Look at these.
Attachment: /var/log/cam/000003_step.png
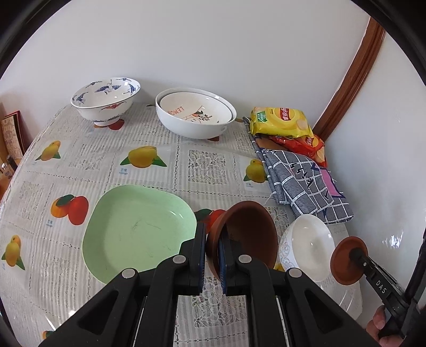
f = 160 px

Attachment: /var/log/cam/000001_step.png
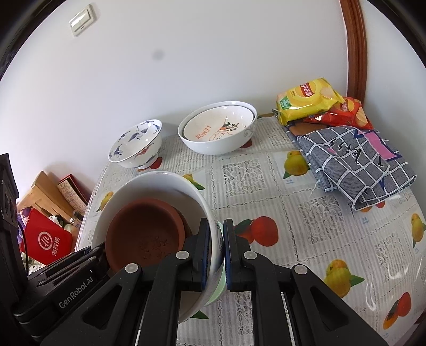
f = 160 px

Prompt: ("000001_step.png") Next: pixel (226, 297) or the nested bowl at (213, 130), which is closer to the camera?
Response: Pixel (226, 297), it seems.

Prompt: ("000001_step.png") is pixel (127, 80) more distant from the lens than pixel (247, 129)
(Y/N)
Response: Y

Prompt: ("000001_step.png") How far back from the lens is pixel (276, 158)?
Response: Maybe 32.9 cm.

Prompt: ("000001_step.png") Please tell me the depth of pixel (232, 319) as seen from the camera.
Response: Its depth is about 16.9 cm.

